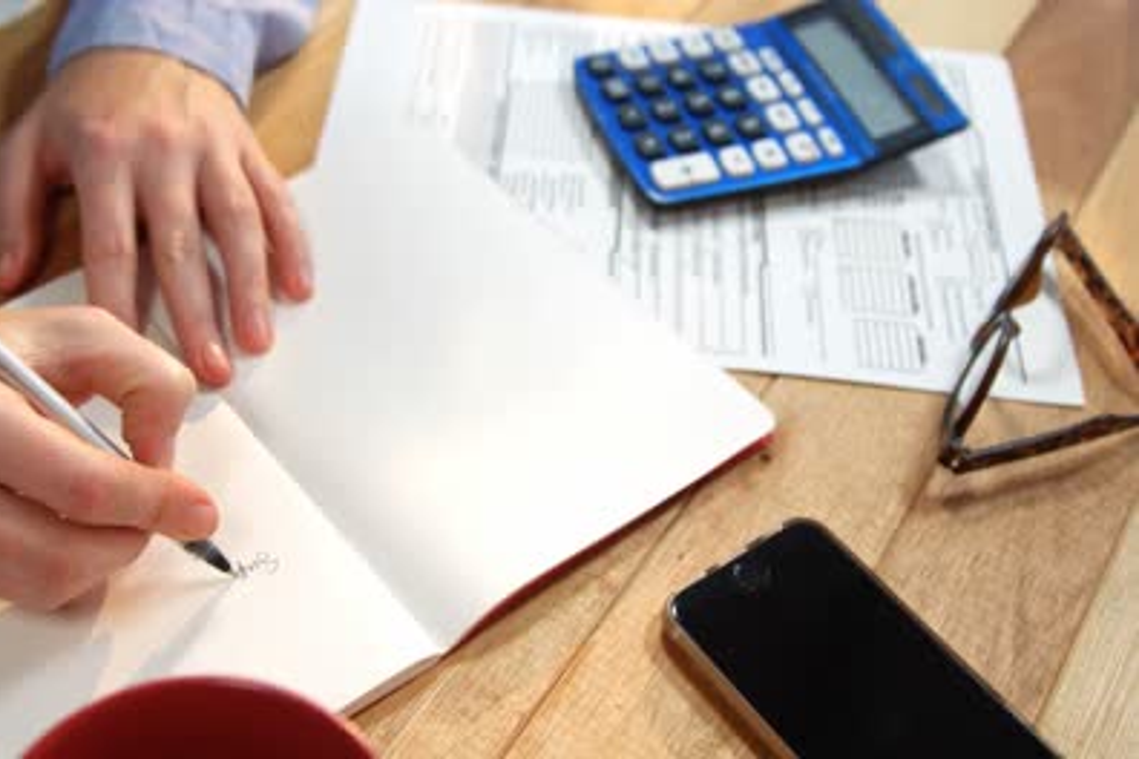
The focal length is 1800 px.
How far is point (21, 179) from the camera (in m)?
0.751
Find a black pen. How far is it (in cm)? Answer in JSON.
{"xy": [33, 389], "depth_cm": 60.8}
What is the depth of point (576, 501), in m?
0.676
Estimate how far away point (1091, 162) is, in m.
0.820
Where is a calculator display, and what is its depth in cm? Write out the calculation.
Pixel: (855, 76)
Edge pixels: (806, 21), (901, 130)
Apparent size = sqrt((901 - 806)^2 + (130 - 21)^2) = 145 px
Real size: about 6.6 cm
Distance from the camera = focal length * real size / apparent size = 1800 * 6.6 / 145 = 81.9 cm
